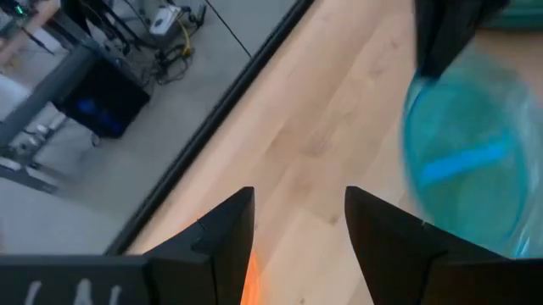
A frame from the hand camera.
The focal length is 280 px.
The plate @ column 475, row 161, relative to the gripper: left side or right side? Tell me briefly. -> The plate @ column 475, row 161 lies to the gripper's right.
How far forward of the tool tip is the plate @ column 475, row 161, along the tool axis? Tell me briefly. -> Along the tool axis, the plate @ column 475, row 161 sits beyond the tool tip by 7.8cm.
